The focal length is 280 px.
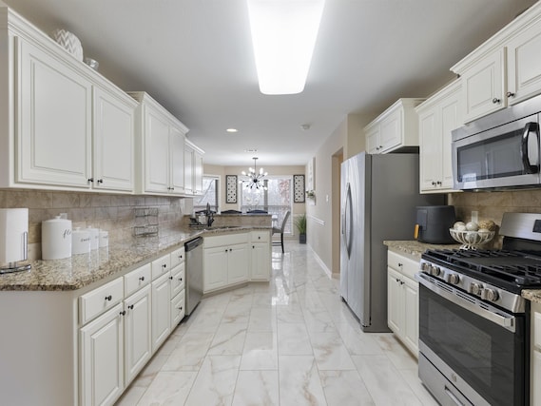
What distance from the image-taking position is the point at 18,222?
1.53 meters

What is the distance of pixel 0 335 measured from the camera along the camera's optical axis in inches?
53.6

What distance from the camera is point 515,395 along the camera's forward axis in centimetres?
119

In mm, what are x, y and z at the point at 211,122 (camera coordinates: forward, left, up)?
(4214, 870, 1197)

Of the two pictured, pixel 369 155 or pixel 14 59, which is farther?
pixel 369 155

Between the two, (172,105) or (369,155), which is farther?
(172,105)

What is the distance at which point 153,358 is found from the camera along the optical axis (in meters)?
2.29

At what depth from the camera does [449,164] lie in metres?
2.21

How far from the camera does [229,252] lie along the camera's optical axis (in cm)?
402

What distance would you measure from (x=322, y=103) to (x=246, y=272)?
102 inches

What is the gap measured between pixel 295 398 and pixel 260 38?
2280 mm

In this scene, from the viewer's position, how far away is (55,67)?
64.0 inches

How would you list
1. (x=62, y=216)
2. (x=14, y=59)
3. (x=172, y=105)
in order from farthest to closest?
(x=172, y=105) > (x=62, y=216) > (x=14, y=59)

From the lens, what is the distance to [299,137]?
520cm

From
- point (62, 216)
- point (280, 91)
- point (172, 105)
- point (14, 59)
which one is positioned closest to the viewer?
point (14, 59)

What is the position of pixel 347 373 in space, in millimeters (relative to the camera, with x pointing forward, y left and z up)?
(2075, -566, -1248)

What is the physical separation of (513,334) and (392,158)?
182 centimetres

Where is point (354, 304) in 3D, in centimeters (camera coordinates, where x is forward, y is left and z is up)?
(302, -89, -109)

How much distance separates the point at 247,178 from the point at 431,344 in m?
7.85

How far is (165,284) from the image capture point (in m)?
2.46

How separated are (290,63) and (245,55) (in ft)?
1.59

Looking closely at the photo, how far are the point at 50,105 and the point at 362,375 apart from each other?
265 centimetres

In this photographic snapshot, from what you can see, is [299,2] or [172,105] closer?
[299,2]
